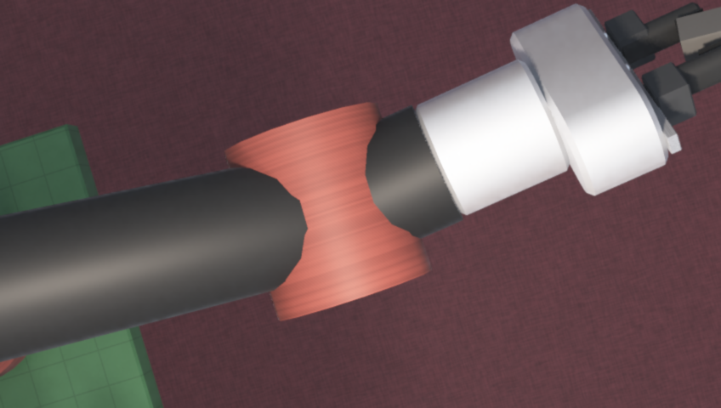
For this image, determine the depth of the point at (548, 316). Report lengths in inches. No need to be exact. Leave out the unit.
68
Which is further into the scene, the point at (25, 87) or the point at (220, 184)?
point at (25, 87)
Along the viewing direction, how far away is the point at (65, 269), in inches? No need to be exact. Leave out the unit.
22
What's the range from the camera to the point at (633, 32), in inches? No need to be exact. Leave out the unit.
26
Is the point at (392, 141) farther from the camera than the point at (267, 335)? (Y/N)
N
